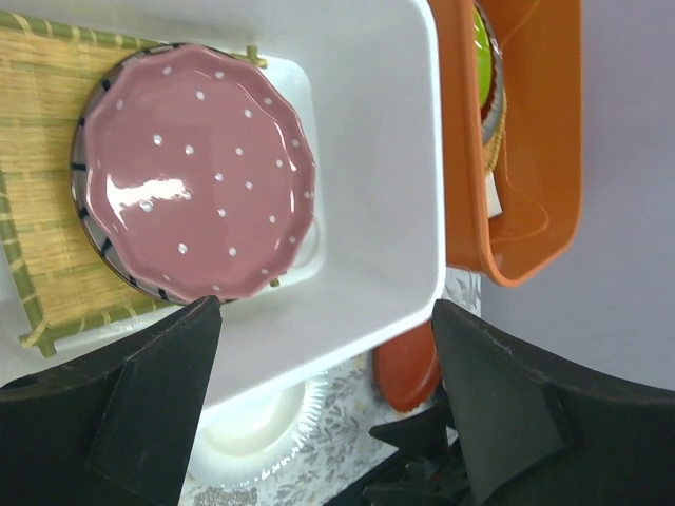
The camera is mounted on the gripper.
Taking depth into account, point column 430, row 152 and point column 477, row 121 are 8.0 centimeters apart.
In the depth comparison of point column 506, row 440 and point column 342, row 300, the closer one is point column 506, row 440.
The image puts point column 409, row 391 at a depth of 64.1 centimeters.
